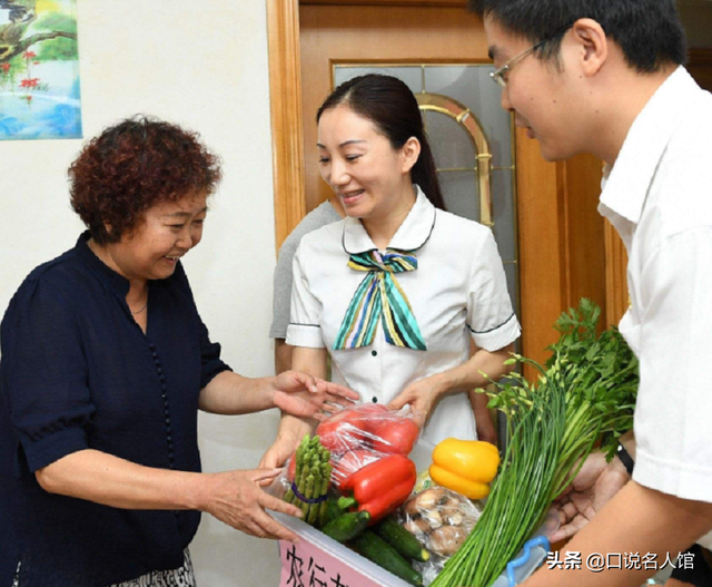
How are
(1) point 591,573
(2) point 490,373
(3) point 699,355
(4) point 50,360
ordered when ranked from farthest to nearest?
(2) point 490,373
(4) point 50,360
(1) point 591,573
(3) point 699,355

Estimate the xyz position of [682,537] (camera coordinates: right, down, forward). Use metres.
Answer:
(0.35, 0.26, 0.78)

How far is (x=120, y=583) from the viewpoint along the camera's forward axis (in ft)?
4.81

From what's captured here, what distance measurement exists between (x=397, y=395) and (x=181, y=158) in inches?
26.7

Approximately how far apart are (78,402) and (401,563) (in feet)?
2.11

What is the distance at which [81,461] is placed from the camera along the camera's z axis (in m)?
1.25

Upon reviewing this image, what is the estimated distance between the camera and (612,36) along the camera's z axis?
84cm

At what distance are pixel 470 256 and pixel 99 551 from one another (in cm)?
99

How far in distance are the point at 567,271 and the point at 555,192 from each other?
0.97ft

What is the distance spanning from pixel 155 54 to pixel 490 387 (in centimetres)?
152

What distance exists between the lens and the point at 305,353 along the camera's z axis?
174 cm

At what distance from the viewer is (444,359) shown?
167 cm

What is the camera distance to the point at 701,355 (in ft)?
2.26

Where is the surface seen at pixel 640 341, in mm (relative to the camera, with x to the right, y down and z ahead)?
(307, 52, 785)

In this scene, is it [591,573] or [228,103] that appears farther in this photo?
[228,103]

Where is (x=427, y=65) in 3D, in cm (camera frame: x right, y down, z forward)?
(26, -83, 266)

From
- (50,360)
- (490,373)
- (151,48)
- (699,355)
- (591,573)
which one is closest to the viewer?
(699,355)

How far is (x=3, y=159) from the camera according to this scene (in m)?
2.33

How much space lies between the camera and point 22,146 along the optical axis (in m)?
2.34

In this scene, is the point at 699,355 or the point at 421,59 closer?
the point at 699,355

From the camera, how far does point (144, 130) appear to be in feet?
4.73

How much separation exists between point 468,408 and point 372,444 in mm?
587

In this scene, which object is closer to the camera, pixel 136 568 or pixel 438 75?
pixel 136 568
